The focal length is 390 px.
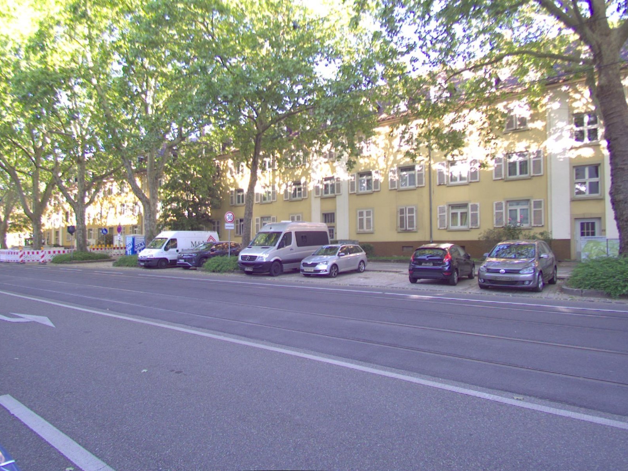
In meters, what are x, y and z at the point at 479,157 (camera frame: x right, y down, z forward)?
(10.56, -4.89, 26.01)

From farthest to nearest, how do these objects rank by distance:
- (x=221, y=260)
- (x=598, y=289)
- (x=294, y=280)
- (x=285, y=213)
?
1. (x=285, y=213)
2. (x=221, y=260)
3. (x=294, y=280)
4. (x=598, y=289)

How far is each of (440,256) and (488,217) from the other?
43.1ft

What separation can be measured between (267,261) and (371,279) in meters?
4.76

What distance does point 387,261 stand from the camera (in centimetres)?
2531

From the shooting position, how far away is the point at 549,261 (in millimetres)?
13364

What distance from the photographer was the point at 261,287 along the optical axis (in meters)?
13.0

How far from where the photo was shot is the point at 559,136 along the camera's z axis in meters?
23.5

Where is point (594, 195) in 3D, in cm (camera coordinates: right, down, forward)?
(1535, -213, 2269)

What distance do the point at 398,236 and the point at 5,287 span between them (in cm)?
2336

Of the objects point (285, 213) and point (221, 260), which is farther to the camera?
point (285, 213)

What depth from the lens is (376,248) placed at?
30.0m

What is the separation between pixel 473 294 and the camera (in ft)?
40.1

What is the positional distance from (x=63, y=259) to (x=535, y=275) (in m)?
33.7

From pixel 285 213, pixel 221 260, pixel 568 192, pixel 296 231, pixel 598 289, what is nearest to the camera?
pixel 598 289

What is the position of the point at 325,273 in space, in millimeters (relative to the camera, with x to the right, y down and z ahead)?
(485, 1612, 17328)

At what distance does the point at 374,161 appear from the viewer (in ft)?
99.2

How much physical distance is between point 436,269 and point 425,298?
4206 millimetres

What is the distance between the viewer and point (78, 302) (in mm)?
9531

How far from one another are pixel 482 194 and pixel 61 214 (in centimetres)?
6193

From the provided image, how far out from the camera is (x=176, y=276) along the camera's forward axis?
18.7 metres

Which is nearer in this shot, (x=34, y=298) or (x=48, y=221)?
(x=34, y=298)

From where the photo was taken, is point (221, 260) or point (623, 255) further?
point (221, 260)
